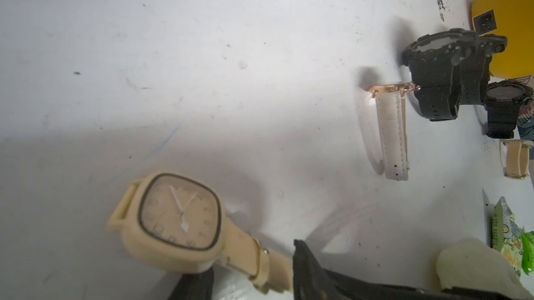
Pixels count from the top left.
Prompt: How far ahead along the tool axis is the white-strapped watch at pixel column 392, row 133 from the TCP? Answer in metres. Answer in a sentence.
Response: The along-axis distance from the fingertips to the white-strapped watch at pixel column 392, row 133 works out to 0.074 m.

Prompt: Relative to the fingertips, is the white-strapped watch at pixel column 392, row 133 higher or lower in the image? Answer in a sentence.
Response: In the image, the white-strapped watch at pixel column 392, row 133 appears higher than the fingertips.

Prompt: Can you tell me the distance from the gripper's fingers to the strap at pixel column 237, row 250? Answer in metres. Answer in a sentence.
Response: The gap from the gripper tips to the strap at pixel column 237, row 250 is around 0.009 m.

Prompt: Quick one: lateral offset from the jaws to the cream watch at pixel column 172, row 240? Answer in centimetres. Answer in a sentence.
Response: Compared with the fingertips, the cream watch at pixel column 172, row 240 sits off to the side by 2.5 cm left.

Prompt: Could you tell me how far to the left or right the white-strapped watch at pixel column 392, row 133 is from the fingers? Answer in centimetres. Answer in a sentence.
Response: Measured sideways from the fingers, the position of the white-strapped watch at pixel column 392, row 133 is 9.8 cm right.

